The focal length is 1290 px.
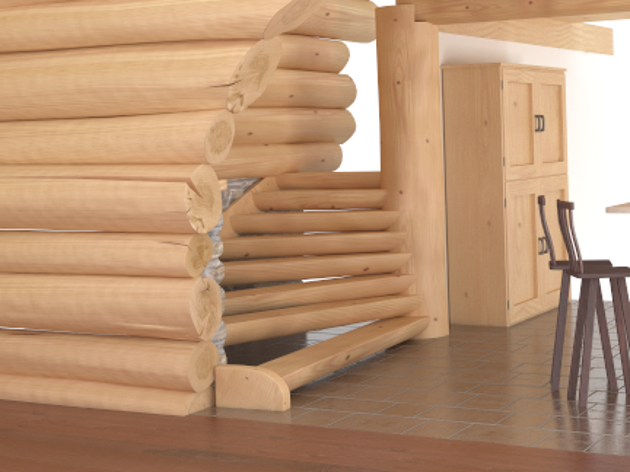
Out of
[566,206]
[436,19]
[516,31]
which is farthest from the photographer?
[516,31]

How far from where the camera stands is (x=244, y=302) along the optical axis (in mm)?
10042

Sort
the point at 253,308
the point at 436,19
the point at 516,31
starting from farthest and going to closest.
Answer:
the point at 516,31 > the point at 436,19 > the point at 253,308

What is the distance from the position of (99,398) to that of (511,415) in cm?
274

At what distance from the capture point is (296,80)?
471 inches

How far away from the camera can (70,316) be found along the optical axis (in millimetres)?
8915

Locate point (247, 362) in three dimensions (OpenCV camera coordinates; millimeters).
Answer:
(-539, 999, 10415)

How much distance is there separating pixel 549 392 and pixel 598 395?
339 mm

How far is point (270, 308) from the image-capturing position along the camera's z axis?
33.7 feet

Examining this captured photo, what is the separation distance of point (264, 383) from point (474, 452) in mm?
1774

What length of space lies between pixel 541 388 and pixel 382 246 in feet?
8.65

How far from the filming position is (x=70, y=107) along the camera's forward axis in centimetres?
895

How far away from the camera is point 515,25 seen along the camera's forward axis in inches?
536

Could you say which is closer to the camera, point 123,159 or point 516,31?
point 123,159

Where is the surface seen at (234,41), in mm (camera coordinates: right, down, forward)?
(-525, -1262, 8326)

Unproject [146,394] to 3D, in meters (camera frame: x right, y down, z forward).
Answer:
(-1.12, 1.04, 8.69)

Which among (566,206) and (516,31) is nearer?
(566,206)

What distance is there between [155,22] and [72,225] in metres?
1.54

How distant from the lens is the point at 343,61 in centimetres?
1279

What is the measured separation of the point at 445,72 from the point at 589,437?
5132 mm

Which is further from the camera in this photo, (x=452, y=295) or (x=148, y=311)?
(x=452, y=295)

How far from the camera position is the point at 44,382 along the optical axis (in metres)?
9.11

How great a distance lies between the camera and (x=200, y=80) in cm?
836
